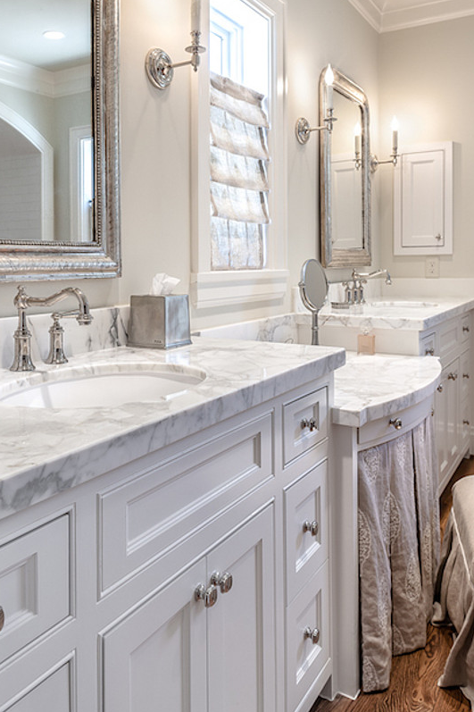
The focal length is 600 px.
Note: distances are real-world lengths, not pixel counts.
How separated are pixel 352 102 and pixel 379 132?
60 centimetres

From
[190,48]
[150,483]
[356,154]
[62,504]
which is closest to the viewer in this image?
[62,504]

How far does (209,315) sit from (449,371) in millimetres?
1381

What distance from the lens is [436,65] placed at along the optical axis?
3481 millimetres

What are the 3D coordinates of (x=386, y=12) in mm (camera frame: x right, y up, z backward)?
(888, 2036, -3518)

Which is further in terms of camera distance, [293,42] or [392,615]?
[293,42]

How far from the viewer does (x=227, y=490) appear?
1.07 m

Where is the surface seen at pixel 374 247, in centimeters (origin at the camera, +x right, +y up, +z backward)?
(84, 67, -368)

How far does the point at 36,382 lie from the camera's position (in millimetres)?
1191

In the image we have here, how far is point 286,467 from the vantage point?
4.24 feet

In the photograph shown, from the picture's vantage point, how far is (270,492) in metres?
1.22

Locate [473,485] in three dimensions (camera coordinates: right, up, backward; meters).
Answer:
(0.73, -0.40, -1.90)

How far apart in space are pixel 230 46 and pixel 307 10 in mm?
570

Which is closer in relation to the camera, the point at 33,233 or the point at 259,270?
the point at 33,233

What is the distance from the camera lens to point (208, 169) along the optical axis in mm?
1975

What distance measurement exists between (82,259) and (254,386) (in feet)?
2.11

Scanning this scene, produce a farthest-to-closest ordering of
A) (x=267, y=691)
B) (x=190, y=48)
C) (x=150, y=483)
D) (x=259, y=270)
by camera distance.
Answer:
1. (x=259, y=270)
2. (x=190, y=48)
3. (x=267, y=691)
4. (x=150, y=483)

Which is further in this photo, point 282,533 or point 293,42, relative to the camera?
point 293,42

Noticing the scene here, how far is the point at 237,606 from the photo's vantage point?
1.13m

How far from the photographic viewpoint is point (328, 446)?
5.00 ft

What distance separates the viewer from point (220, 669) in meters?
1.07

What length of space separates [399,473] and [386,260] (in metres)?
2.34

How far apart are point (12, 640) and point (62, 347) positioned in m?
0.76
